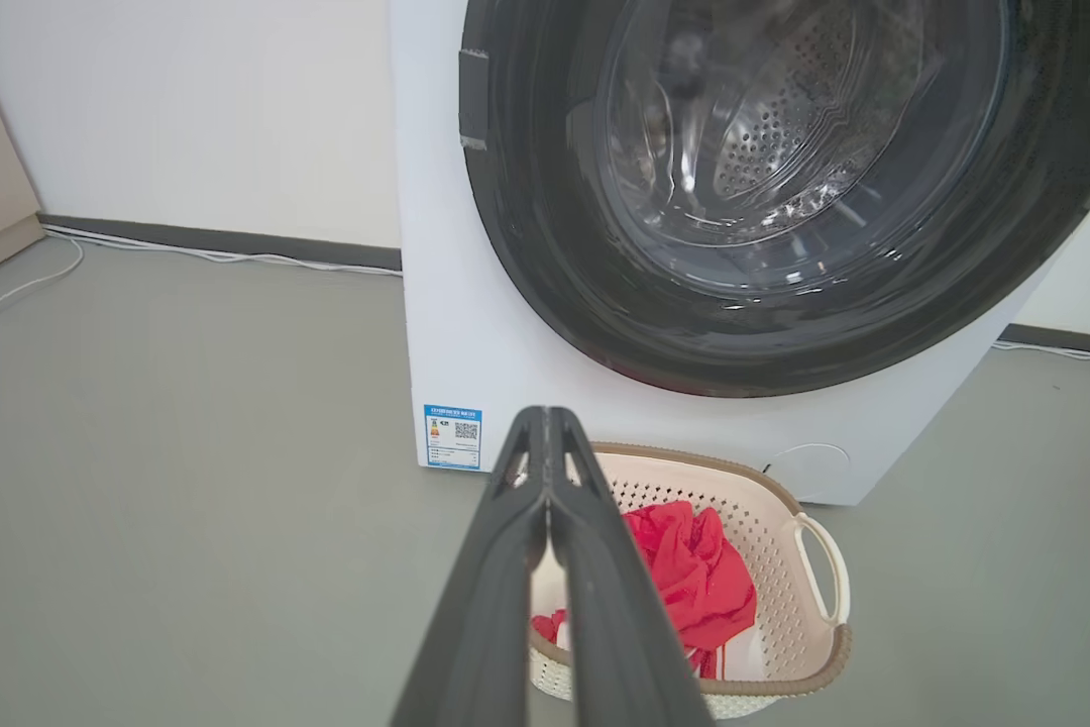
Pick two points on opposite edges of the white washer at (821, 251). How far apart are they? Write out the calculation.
Actual size ~ 53.6 cm
Endpoints: (403, 251), (1054, 251)
Size in the image = 1054 - 403 = 651 px
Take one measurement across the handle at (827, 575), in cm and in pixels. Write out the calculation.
Actual size ~ 9.4 cm
Endpoints: (807, 515), (844, 622)
Size in the image = sqrt((844 - 807)**2 + (622 - 515)**2) = 113 px
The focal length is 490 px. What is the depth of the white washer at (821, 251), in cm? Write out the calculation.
Distance from the camera = focal length * actual size / size in the image = 490 * 53.6 / 651 = 40.3 cm
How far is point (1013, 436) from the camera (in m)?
0.84
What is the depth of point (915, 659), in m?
0.51
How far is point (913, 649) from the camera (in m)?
0.52
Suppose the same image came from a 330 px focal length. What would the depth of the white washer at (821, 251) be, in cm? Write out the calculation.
Distance from the camera = focal length * actual size / size in the image = 330 * 53.6 / 651 = 27.2 cm
